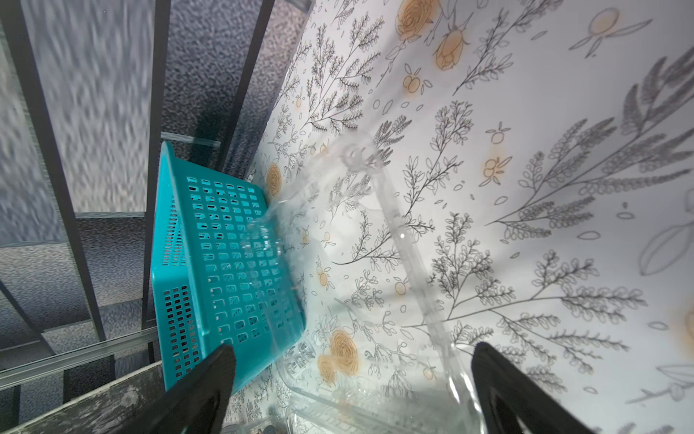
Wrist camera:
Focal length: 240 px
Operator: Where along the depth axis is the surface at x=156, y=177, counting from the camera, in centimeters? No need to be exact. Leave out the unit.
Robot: 37
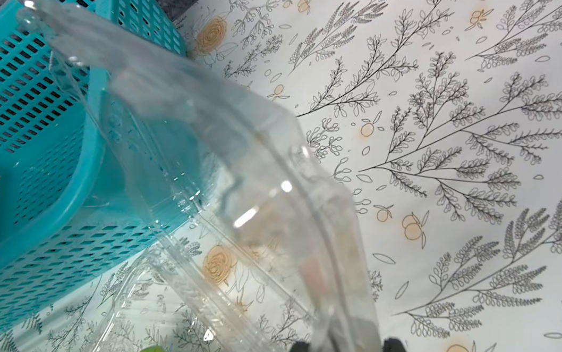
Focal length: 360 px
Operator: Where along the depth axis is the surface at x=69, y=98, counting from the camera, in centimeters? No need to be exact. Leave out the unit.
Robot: 44
